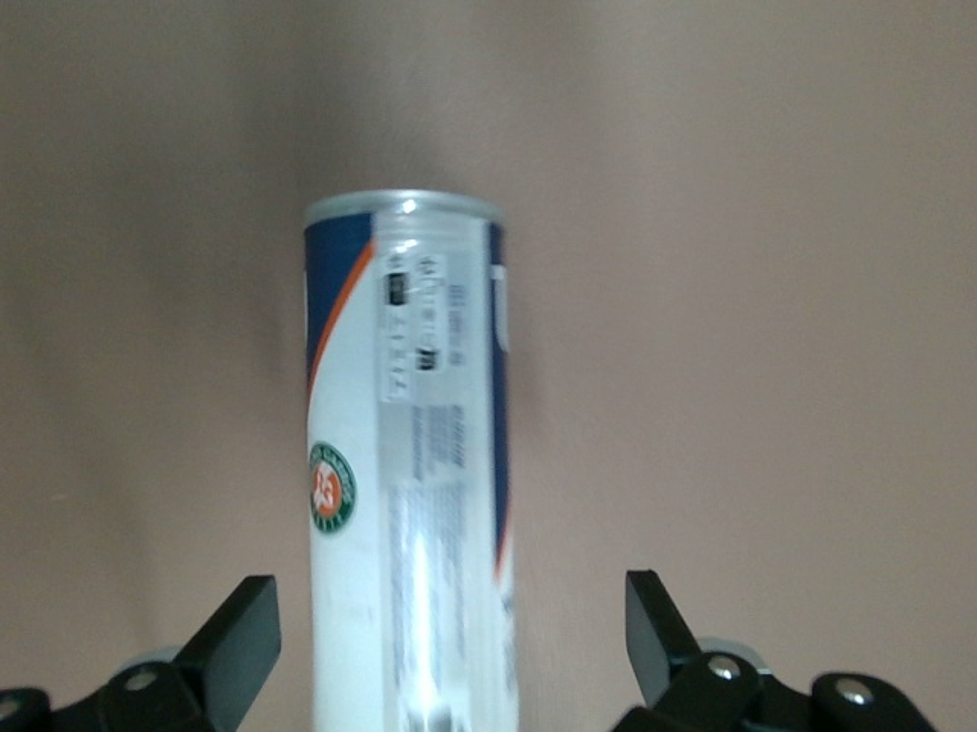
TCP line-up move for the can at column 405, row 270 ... left by 0.014 m, then up by 0.087 m
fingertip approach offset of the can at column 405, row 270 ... 0.018 m
